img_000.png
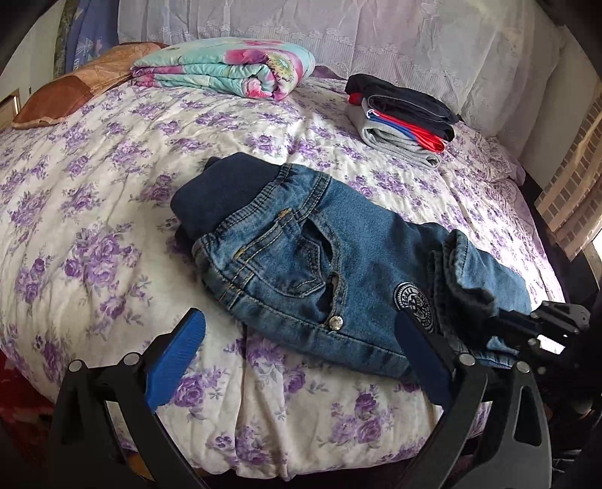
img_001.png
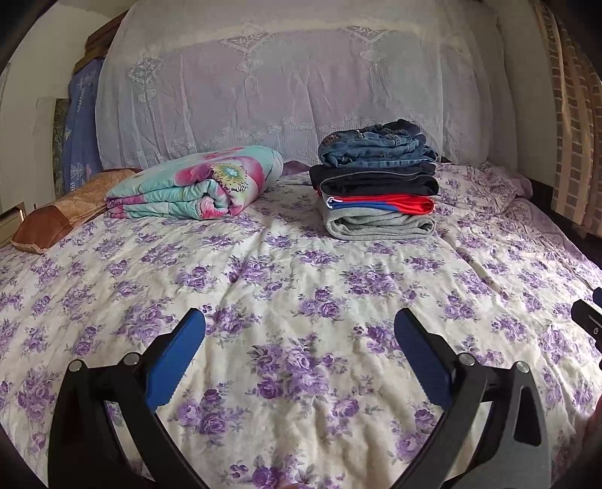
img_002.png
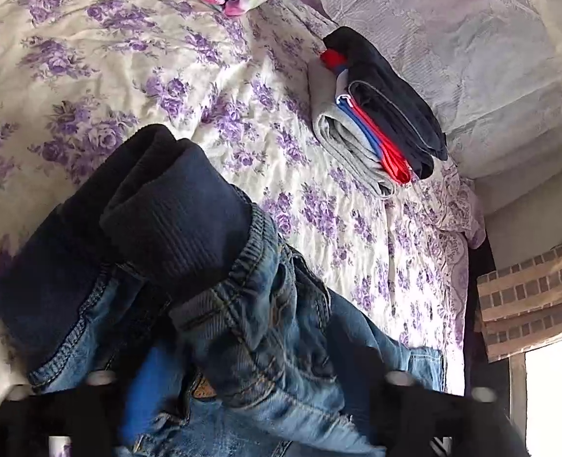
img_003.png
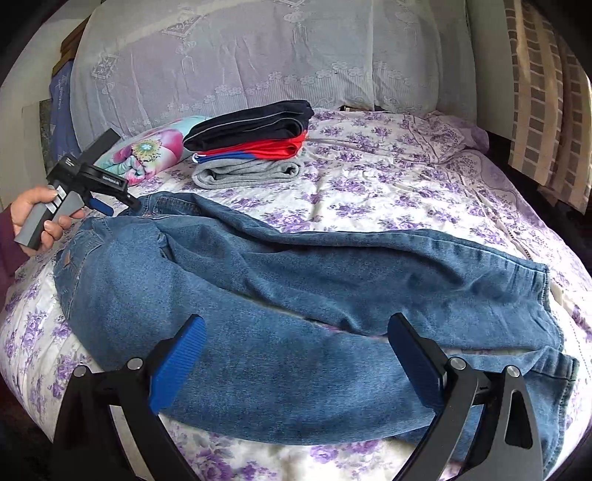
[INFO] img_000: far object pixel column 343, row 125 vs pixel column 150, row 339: pixel column 343, row 125
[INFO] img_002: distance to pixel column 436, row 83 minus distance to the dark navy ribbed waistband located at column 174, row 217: 22.9 in
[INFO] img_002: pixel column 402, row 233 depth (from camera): 22.5 in
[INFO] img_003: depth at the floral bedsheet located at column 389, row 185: 16.2 in
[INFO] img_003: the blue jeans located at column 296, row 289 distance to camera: 7.4 in
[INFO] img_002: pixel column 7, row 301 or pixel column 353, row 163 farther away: pixel column 353, row 163
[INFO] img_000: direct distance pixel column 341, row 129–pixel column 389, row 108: 4.6 in
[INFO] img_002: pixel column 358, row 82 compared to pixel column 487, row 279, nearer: pixel column 358, row 82
